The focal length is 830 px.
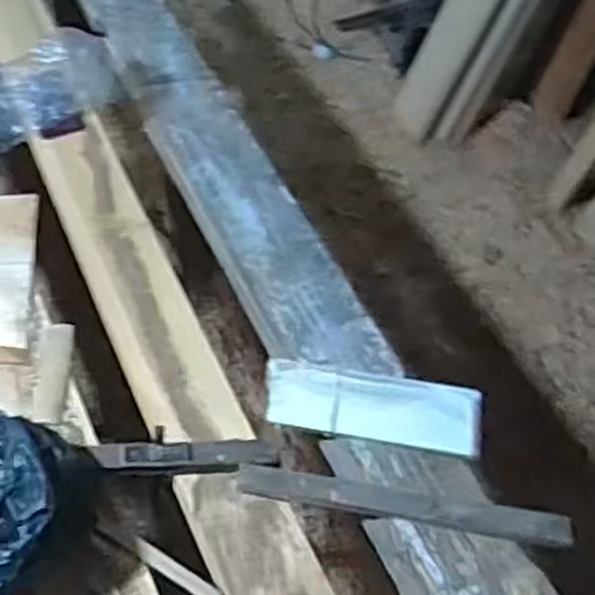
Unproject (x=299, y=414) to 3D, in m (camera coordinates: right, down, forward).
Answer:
(0.001, 0.149, 1.064)

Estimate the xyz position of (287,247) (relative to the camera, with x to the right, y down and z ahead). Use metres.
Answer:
(-0.015, -0.074, 1.229)

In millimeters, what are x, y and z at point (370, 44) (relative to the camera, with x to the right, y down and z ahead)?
(195, -679, 2226)

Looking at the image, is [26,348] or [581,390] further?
[581,390]

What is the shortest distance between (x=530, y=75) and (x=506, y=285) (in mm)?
571

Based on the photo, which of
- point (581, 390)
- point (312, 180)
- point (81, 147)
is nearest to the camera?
point (81, 147)

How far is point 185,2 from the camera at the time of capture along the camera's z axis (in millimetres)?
2406

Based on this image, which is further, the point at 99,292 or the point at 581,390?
the point at 581,390

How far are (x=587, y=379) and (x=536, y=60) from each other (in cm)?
79.3

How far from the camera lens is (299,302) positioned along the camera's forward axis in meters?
1.166

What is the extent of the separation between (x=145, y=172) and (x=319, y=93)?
540 millimetres

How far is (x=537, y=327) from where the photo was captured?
1840 millimetres

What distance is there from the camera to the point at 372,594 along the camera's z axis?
1385mm

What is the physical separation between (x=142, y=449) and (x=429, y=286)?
1056mm

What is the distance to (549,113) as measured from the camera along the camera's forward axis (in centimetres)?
212.4

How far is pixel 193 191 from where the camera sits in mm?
1293

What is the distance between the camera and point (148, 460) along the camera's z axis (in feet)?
3.241

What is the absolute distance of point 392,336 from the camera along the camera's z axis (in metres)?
1.921

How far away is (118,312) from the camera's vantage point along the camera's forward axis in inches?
45.55

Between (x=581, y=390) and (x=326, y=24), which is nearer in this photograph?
(x=581, y=390)

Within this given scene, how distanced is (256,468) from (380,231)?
1031mm

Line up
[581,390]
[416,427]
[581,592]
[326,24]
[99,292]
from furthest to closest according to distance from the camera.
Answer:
1. [326,24]
2. [581,390]
3. [581,592]
4. [99,292]
5. [416,427]

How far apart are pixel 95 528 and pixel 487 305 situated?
1.160 meters
